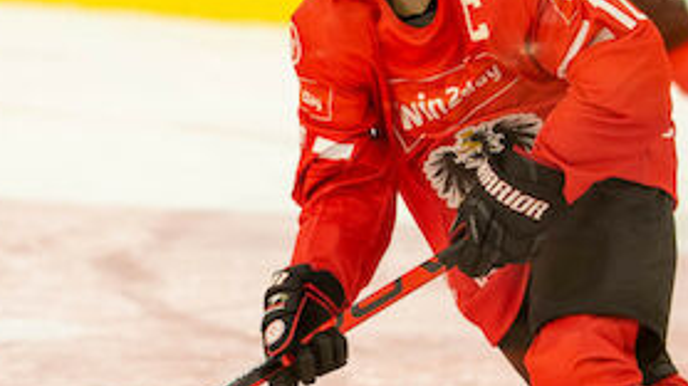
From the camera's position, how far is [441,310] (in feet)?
28.1

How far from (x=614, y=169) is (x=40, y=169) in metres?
7.26

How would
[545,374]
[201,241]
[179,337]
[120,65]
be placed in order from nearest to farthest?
[545,374], [179,337], [201,241], [120,65]

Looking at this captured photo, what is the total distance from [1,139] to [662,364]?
27.0 ft

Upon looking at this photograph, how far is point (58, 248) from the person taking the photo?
949 cm

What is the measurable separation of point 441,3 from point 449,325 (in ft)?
12.6

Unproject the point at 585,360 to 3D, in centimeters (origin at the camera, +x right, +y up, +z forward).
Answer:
(27, -19, 420)

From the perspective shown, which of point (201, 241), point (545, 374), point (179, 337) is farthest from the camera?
point (201, 241)

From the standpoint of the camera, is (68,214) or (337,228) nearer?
(337,228)

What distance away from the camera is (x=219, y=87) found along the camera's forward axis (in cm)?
1487

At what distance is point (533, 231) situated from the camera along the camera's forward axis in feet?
14.0

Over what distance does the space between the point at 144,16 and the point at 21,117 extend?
5192mm

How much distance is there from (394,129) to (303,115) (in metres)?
0.14

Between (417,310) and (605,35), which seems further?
(417,310)

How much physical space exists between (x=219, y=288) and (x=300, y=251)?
4.12 m

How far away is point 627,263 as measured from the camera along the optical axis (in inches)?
171

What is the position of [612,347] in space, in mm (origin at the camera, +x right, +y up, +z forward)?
(302, -174, 4249)

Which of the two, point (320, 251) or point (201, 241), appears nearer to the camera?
point (320, 251)

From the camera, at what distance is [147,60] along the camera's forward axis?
1615 centimetres

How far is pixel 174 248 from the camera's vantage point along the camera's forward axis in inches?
377

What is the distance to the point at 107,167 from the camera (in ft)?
38.4

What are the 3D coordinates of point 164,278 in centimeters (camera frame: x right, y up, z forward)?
(-43, -20, 894)

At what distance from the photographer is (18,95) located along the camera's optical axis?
14.5 metres
